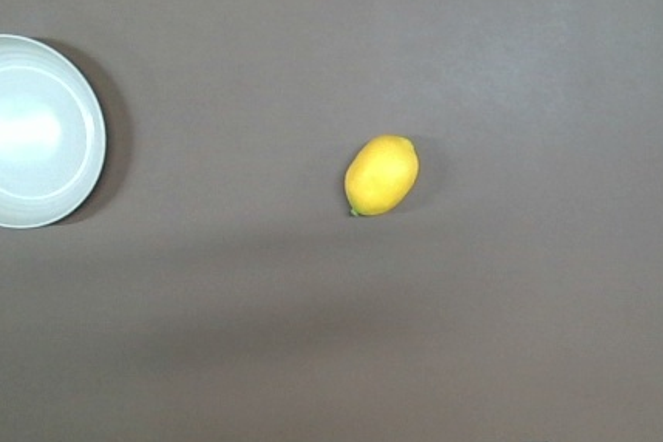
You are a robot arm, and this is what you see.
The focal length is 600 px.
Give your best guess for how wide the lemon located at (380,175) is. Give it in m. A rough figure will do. Somewhere near 0.09m.
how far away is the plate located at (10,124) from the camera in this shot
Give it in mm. About 633mm.
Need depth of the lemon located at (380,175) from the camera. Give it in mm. Maybe 576mm.
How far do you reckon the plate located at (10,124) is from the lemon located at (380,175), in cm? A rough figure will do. approx 41cm
